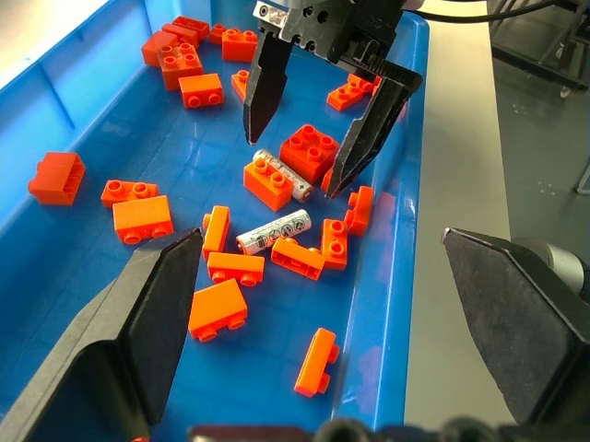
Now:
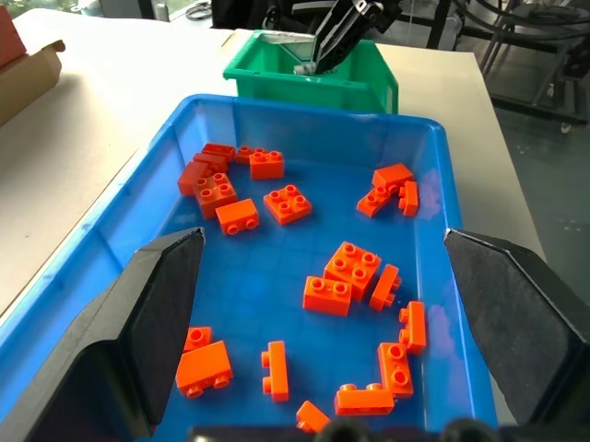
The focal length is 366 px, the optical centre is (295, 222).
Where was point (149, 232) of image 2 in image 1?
[105, 92]
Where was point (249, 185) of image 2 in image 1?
[218, 62]
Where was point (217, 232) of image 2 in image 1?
[178, 103]
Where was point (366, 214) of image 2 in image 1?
[335, 107]
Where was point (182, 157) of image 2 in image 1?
[149, 22]
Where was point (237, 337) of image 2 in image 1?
[183, 199]
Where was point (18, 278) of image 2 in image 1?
out of view
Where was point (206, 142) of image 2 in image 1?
[178, 14]
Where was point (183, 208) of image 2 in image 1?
[146, 77]
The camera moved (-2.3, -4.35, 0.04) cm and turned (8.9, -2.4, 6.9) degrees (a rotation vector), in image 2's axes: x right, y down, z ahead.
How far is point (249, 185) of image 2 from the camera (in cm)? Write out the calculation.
Match in image 1: (218, 62)
Lens distortion: small
Without the rotation = (218, 62) rotated by (-8.9, 2.4, -6.9) degrees = (223, 135)
Parallax in y = 135 − 185 = -50 px
Pixels from centre = 135 − 222 = -87 px
Depth = (focal length × move down − pixels from centre × move ahead) ÷ parallax = (366 × (-4.35) − (-87) × 0.04) ÷ (-50) = (-1592.1 − (-3.48)) ÷ (-50) = -1588.62 ÷ (-50) = 31.8 cm
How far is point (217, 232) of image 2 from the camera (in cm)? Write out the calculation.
Match in image 1: (178, 103)
Lens distortion: small
Without the rotation = (178, 103) rotated by (-8.9, 2.4, -6.9) degrees = (189, 177)
Parallax in y = 177 − 232 = -55 px
Pixels from centre = 177 − 222 = -45 px
Depth = (focal length × move down − pixels from centre × move ahead) ÷ parallax = (366 × (-4.35) − (-45) × 0.04) ÷ (-55) = (-1592.1 − (-1.8)) ÷ (-55) = -1590.3 ÷ (-55) = 28.9 cm
